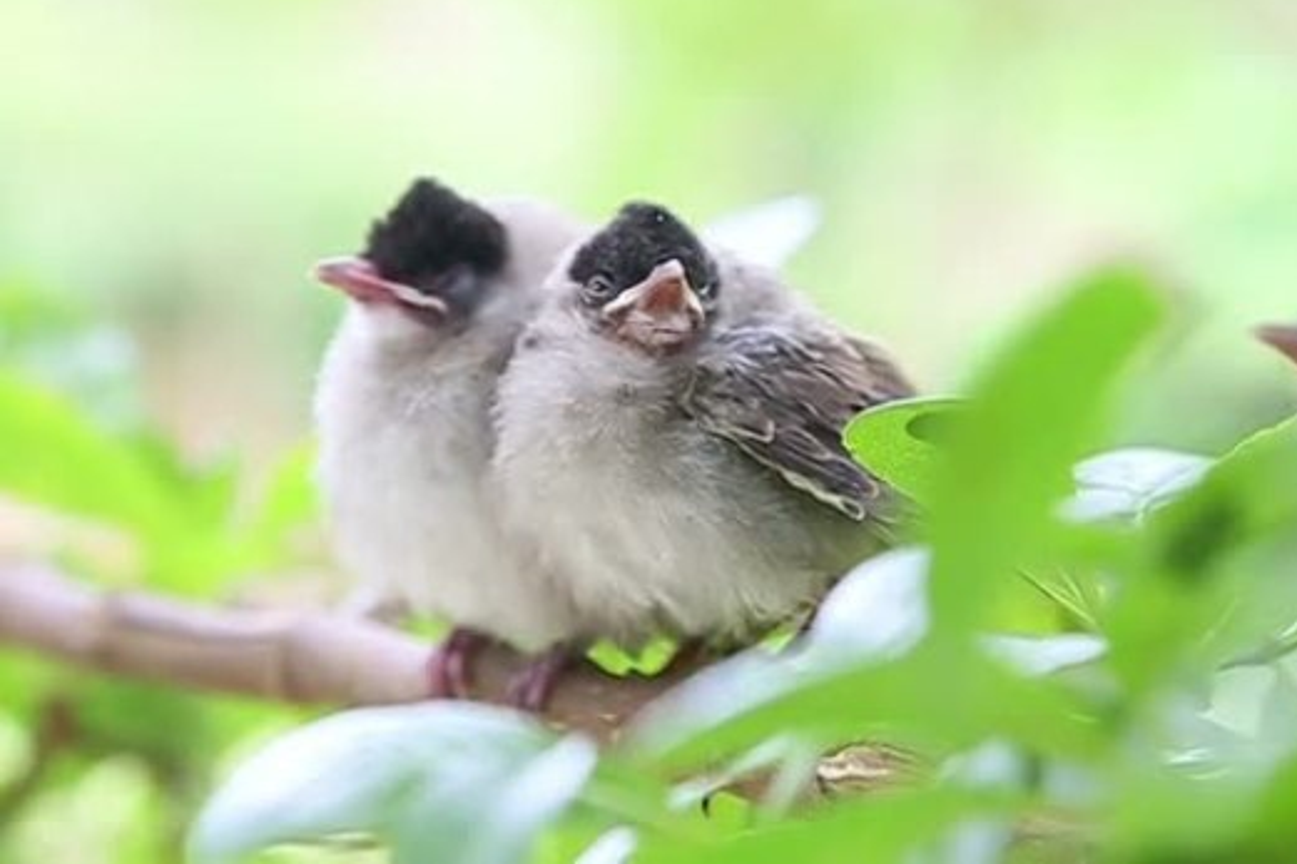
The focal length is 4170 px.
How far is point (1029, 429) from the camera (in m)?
0.374
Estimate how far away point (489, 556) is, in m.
0.673
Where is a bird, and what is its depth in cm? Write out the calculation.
Position in the image: (434, 417)
Edge pixels: (434, 183), (434, 690)
Apparent size = 690 - 183 = 507 px
Actual size: about 8.5 cm
Depth = focal length * actual size / apparent size = 4170 * 8.5 / 507 = 69.9 cm
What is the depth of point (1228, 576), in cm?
38.9
